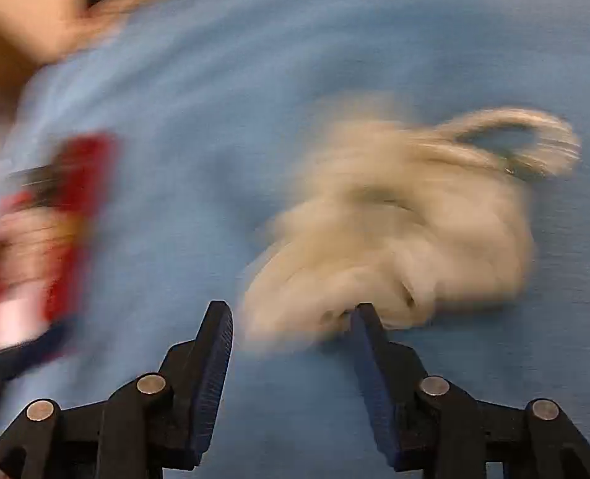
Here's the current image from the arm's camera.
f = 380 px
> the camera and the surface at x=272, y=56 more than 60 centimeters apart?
no
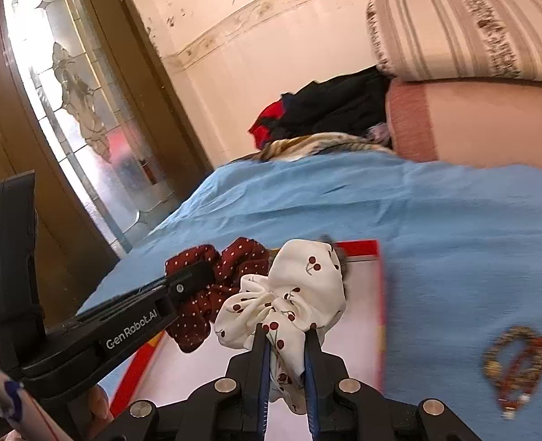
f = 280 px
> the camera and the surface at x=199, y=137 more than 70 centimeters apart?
yes
